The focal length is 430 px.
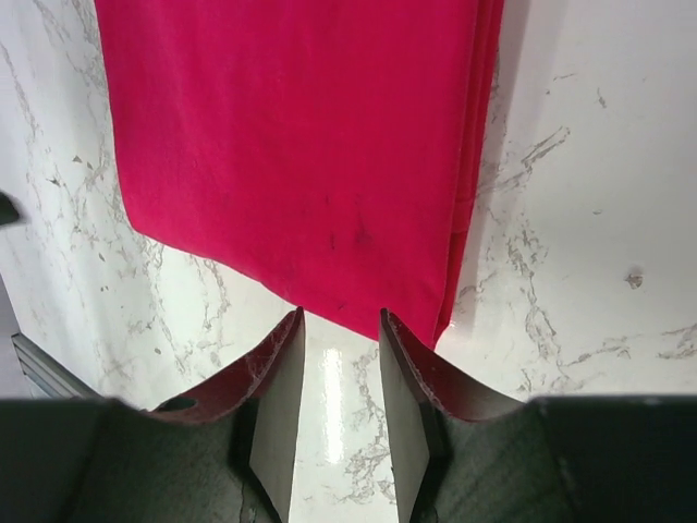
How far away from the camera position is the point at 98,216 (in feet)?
1.241

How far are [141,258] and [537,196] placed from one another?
31.6cm

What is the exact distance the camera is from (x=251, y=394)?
8.0 cm

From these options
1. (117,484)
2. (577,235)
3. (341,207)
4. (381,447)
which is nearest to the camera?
(117,484)

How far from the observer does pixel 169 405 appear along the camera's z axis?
0.072 m

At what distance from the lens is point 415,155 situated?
16.7 centimetres

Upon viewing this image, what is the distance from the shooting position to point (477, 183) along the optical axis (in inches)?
6.71

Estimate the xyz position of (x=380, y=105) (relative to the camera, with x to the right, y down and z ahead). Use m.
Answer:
(0.014, -0.063, 0.170)

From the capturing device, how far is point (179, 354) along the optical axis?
37.2 cm

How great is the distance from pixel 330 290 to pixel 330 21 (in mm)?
115

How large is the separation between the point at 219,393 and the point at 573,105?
14.2 cm

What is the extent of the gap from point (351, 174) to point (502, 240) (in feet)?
0.226

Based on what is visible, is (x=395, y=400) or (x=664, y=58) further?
(x=664, y=58)

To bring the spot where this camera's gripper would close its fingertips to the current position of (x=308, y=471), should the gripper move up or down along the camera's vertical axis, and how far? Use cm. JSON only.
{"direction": "down", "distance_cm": 13.3}

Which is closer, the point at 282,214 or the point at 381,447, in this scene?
the point at 282,214

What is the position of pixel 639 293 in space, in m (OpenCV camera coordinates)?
(0.104, 0.011, 0.149)

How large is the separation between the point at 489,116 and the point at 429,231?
4.9cm

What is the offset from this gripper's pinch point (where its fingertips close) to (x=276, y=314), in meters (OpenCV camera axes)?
(-0.043, 0.012, 0.124)

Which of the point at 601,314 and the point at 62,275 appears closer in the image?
the point at 601,314

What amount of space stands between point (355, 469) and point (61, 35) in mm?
380

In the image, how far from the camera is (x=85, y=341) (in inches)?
19.95

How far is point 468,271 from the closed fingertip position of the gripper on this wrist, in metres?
0.068

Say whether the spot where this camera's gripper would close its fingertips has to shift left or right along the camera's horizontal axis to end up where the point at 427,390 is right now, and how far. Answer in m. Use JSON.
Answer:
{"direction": "right", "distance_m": 0.017}

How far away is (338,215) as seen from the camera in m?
0.191

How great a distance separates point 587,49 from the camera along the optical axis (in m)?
0.136

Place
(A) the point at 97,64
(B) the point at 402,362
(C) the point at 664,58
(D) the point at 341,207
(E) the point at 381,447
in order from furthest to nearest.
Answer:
1. (A) the point at 97,64
2. (E) the point at 381,447
3. (D) the point at 341,207
4. (C) the point at 664,58
5. (B) the point at 402,362

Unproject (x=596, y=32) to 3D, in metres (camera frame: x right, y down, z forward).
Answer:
(0.079, -0.073, 0.133)
